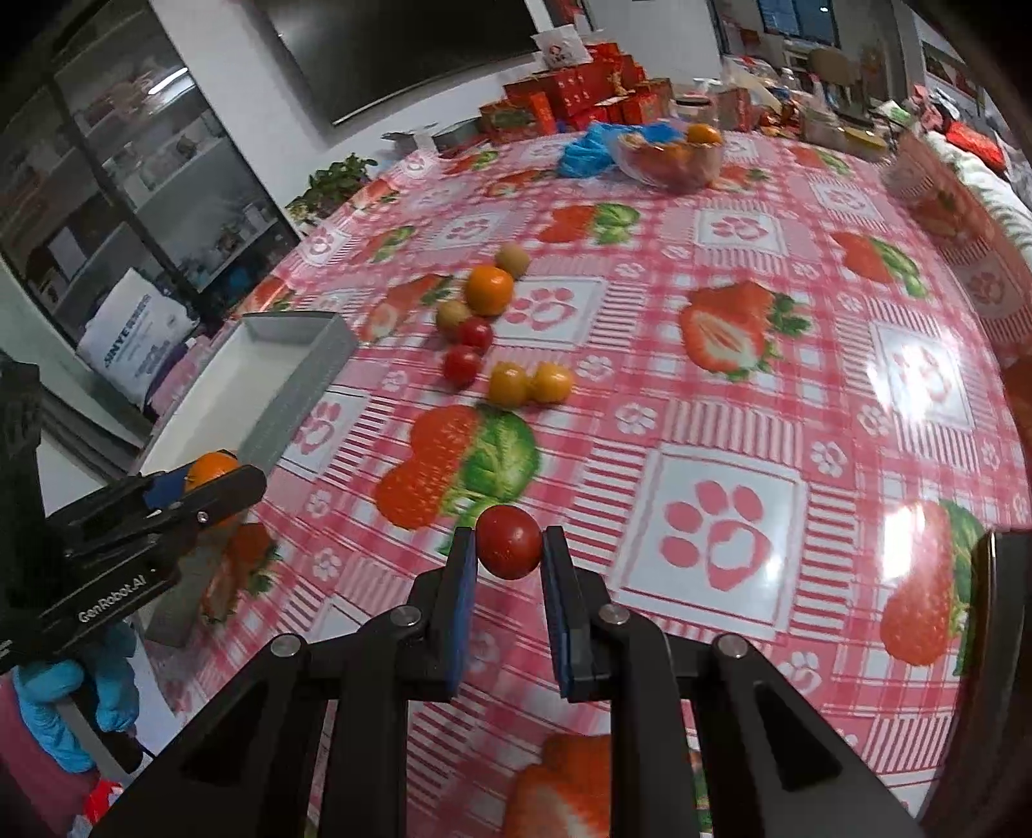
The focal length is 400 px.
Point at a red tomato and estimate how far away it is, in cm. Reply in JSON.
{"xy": [510, 542], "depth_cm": 10.8}
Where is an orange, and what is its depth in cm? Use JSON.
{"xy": [489, 286], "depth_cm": 24.0}
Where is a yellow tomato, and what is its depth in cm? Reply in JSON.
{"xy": [510, 385], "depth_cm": 19.9}
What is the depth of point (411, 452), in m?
0.22
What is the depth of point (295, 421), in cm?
26.3
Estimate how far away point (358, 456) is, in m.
0.23
